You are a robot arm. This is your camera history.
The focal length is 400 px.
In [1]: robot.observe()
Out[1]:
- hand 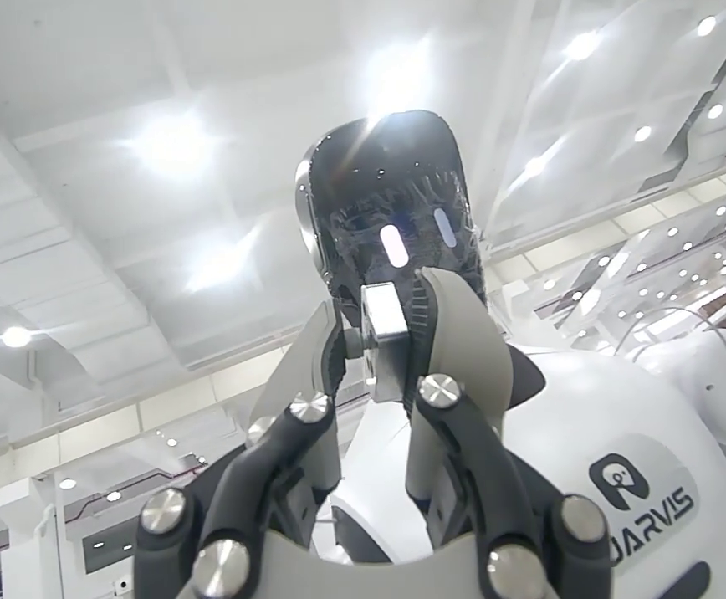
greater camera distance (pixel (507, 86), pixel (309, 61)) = Pixel (507, 86)
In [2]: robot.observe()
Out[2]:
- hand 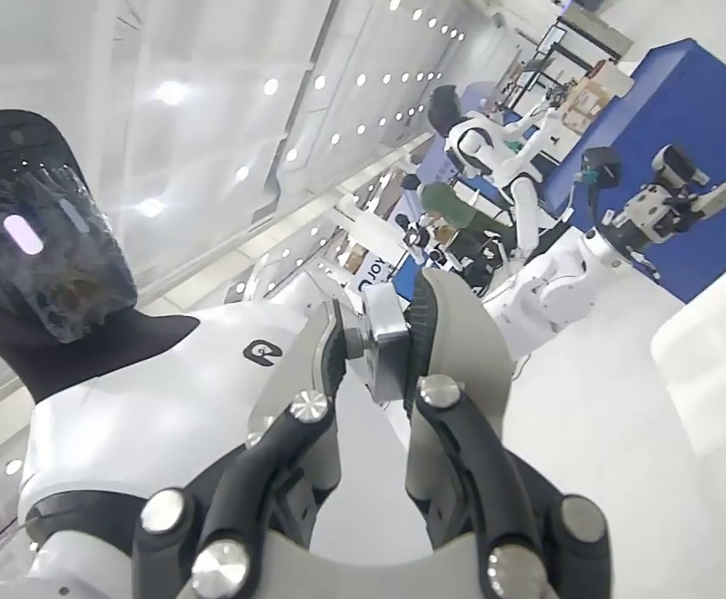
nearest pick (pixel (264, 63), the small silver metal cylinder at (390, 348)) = The small silver metal cylinder at (390, 348)
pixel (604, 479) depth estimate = 1.60 metres
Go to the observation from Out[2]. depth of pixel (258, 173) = 5.80 metres
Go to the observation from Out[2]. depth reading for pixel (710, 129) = 1.19 metres
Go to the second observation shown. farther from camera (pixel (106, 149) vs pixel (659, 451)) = Pixel (106, 149)
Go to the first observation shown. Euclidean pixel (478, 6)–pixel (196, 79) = 2.38 metres
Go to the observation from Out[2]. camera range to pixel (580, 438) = 1.86 metres
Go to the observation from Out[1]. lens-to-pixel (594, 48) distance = 3.66 metres
